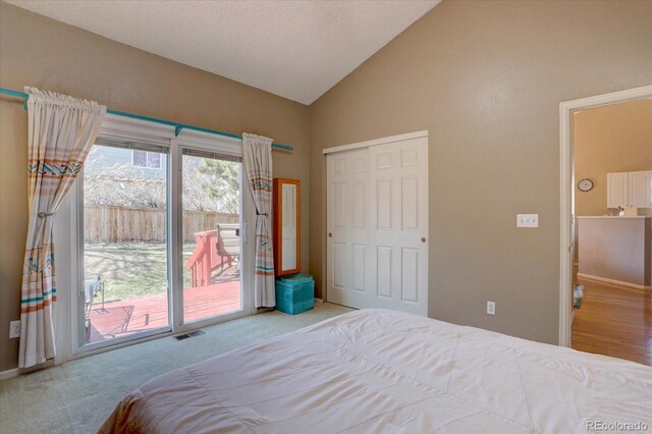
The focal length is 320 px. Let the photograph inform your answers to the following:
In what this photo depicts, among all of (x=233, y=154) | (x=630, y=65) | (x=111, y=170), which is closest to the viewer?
(x=630, y=65)

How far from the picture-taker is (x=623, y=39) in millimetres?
2369

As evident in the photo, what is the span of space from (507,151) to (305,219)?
104 inches

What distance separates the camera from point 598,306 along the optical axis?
420 cm

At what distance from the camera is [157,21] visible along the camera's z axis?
108 inches

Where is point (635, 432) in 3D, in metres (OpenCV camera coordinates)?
(0.82, 0.57, 0.83)

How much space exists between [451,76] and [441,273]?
2029mm

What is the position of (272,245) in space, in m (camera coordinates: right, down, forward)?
(-0.68, 0.35, 3.99)

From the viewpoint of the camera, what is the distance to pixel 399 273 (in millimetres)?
3721

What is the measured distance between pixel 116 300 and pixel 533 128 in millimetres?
4081

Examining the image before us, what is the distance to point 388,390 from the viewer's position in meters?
1.04

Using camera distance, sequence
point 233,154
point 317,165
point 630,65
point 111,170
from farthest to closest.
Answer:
point 317,165 > point 233,154 > point 111,170 > point 630,65

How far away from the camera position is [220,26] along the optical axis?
2938mm

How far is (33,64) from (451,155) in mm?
3680

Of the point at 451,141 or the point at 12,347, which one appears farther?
the point at 451,141

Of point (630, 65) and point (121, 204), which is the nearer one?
point (630, 65)

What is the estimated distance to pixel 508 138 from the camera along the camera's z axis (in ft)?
9.51

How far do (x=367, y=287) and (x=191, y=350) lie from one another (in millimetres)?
2129

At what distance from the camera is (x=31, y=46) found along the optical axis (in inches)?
95.4

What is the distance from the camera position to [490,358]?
1.26 metres

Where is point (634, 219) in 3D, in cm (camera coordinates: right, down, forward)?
(529, 4, 542)

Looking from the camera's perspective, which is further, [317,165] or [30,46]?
[317,165]

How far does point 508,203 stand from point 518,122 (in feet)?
2.39
